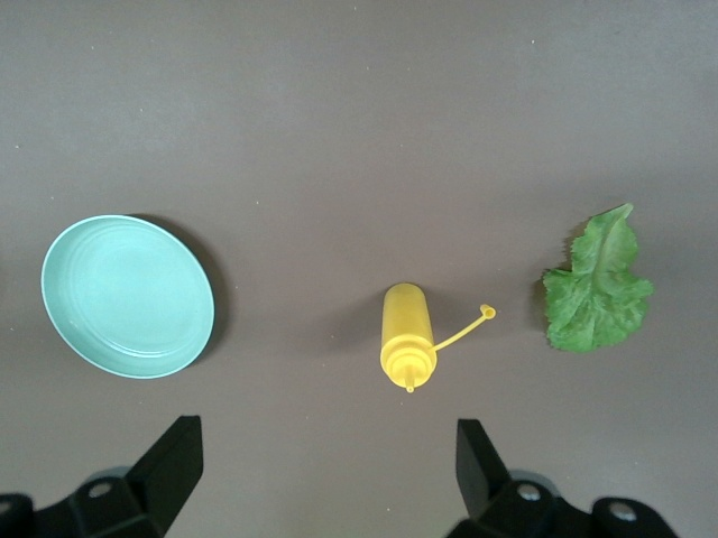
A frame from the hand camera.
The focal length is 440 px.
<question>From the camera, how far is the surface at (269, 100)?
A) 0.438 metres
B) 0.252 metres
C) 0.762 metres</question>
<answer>A</answer>
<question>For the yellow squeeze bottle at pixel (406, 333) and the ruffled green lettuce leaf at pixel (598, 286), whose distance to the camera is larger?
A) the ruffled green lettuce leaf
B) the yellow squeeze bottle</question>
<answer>A</answer>
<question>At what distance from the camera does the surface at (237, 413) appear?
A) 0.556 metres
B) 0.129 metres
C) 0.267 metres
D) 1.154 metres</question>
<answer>A</answer>
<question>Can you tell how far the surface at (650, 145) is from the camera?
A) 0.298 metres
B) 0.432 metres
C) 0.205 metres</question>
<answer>B</answer>
